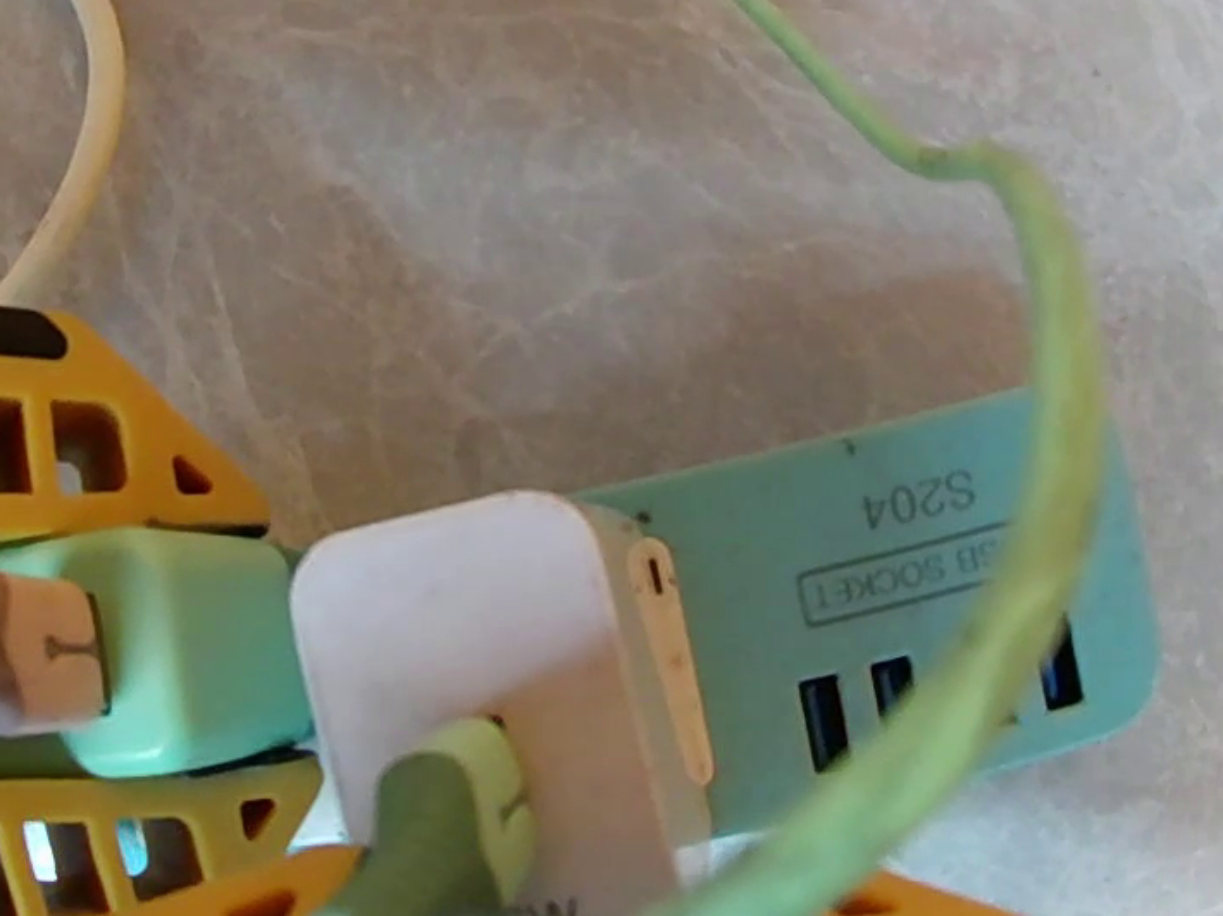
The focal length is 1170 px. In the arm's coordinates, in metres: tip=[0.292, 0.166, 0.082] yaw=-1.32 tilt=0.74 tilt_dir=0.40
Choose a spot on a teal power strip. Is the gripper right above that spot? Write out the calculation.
Teal power strip: pixel (829, 565)
Where the gripper would land: (558, 859)
Error right in the image ≈ 0.028 m
Error up in the image ≈ 0.025 m
Image right, in the arm's axes = (cos(yaw), sin(yaw)) = (cos(-1.32), sin(-1.32)) = (0.248, -0.969)
Image up, in the arm's axes = (-sin(yaw), cos(yaw)) = (0.969, 0.248)
Move = error right × image right + error up × image up = 0.028 × (0.248, -0.969) + 0.025 × (0.969, 0.248) = (0.031, -0.021) m
Target = tip + move = (0.292, 0.166) + (0.031, -0.021) = (0.323, 0.145) m
Distance to move = √(0.031² + (-0.021)²) = 0.037 m
Lined up (within 0.02 m)? 0.037 ≥ 0.02, so no
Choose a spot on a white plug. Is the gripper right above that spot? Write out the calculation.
White plug: pixel (498, 608)
Where the gripper would land: (558, 859)
Error right in the image ≈ -0.004 m
Error up in the image ≈ 0.022 m
Image right, in the arm's axes = (cos(yaw), sin(yaw)) = (cos(-1.32), sin(-1.32)) = (0.248, -0.969)
Image up, in the arm's axes = (-sin(yaw), cos(yaw)) = (0.969, 0.248)
Move = error right × image right + error up × image up = -0.004 × (0.248, -0.969) + 0.022 × (0.969, 0.248) = (0.020, 0.009) m
Target = tip + move = (0.292, 0.166) + (0.020, 0.009) = (0.312, 0.175) m
Distance to move = √(0.020² + 0.009²) = 0.022 m
Lined up (within 0.02 m)? 0.022 ≥ 0.02, so no
